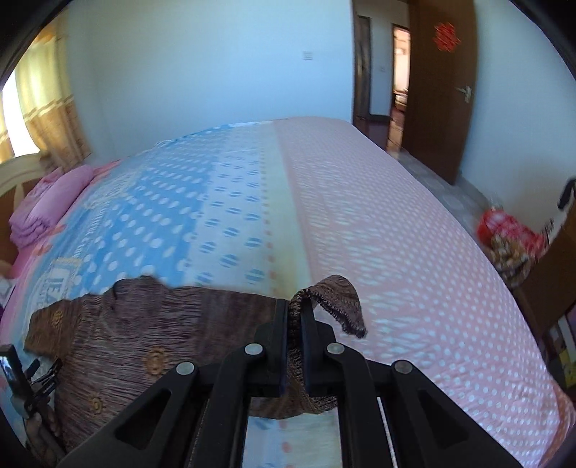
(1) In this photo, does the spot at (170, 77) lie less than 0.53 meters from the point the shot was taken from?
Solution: no
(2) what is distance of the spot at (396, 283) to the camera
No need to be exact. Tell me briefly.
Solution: The spot at (396, 283) has a depth from the camera of 0.32 meters.
